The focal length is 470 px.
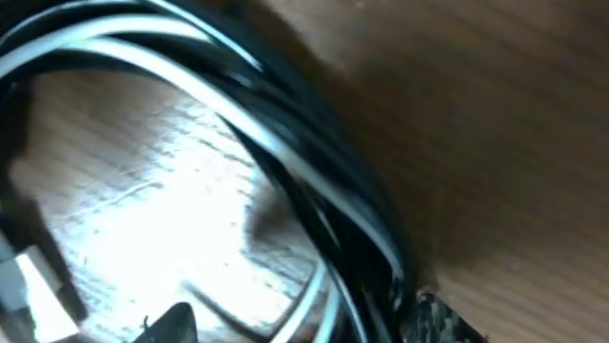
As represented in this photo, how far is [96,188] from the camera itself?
0.113 m

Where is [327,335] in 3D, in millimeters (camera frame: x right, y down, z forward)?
(5, 39, 111)

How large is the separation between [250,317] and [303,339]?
0.047 feet

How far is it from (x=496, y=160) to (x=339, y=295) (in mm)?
45

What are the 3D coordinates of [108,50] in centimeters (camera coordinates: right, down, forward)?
(-4.1, -2.5, 9.7)

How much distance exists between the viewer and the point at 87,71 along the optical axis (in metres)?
0.106

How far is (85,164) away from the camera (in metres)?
0.112

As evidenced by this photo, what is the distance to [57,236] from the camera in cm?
11.8

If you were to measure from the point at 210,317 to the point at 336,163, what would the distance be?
2.13 inches

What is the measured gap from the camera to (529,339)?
0.370 ft

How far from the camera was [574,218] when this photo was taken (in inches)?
4.10

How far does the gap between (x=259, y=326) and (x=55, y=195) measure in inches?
2.37

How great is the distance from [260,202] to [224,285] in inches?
0.96

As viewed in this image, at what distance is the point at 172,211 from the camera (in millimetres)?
113

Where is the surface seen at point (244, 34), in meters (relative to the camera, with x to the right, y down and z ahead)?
(-0.012, -0.028, 0.096)

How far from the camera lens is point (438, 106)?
0.100m

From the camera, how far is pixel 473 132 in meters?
0.101
